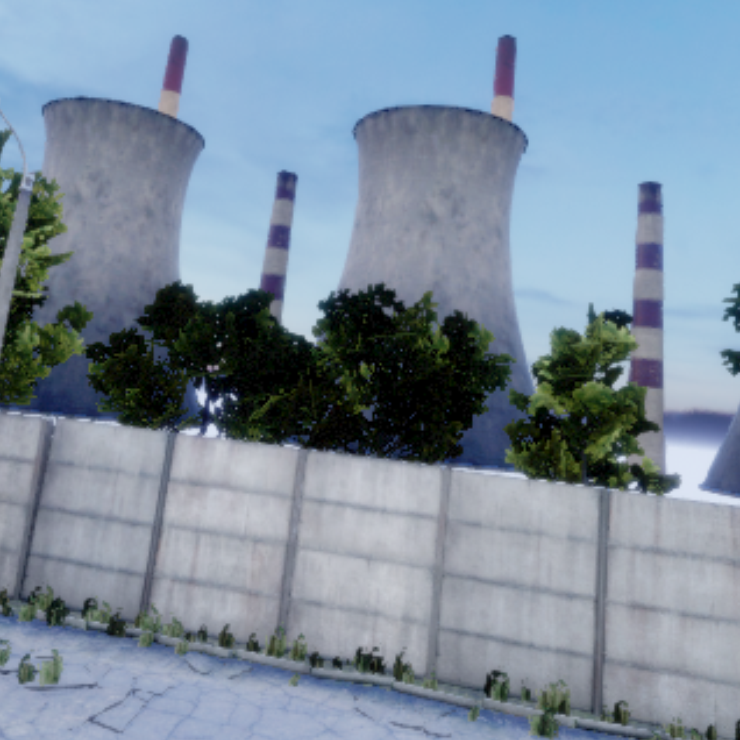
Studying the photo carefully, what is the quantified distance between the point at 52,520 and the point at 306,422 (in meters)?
6.98

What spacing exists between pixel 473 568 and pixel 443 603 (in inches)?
33.6

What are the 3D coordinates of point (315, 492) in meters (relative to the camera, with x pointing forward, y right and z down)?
(15.51, -1.11, 2.30)

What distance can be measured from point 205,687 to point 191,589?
9.55 ft

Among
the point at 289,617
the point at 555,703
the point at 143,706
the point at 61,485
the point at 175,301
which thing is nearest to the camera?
the point at 143,706

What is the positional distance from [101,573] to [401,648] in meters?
6.33

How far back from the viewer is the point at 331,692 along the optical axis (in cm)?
1371

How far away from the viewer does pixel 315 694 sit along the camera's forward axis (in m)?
13.5

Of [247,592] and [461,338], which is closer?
[247,592]

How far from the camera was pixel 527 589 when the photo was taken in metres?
14.5

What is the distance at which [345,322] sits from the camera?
70.3 ft

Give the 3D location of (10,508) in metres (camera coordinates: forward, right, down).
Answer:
(16.68, -7.75, 2.84)

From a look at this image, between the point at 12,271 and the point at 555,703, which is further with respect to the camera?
the point at 12,271

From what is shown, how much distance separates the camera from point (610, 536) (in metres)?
14.2

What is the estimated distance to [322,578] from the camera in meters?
15.4

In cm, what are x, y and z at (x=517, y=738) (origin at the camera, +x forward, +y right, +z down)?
(1277, 226, 551)

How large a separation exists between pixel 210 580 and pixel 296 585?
1.79 meters

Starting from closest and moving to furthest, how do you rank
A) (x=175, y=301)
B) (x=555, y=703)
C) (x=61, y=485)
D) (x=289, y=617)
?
(x=555, y=703)
(x=289, y=617)
(x=61, y=485)
(x=175, y=301)

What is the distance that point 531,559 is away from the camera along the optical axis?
1452 cm

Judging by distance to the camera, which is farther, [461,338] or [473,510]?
[461,338]

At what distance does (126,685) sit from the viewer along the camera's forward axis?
12.5 m

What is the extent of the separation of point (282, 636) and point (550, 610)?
4972 mm

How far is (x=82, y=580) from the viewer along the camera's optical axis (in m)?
16.3
